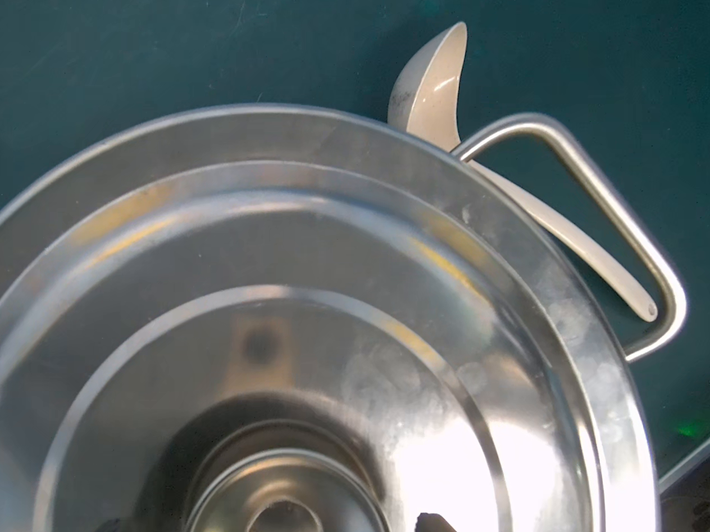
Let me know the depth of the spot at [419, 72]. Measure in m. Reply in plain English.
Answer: Along the camera's viewing axis, the spot at [419, 72] is 0.29 m out.
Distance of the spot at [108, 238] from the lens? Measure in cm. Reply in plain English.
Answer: The depth of the spot at [108, 238] is 11 cm.
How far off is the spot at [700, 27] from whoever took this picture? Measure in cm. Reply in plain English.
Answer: From the viewpoint of this photo, the spot at [700, 27] is 40 cm away.
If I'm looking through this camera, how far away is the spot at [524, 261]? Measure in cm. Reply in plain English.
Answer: The estimated depth of the spot at [524, 261] from the camera is 15 cm.
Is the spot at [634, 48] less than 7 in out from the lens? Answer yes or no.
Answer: no
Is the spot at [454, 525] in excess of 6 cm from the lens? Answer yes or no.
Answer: yes
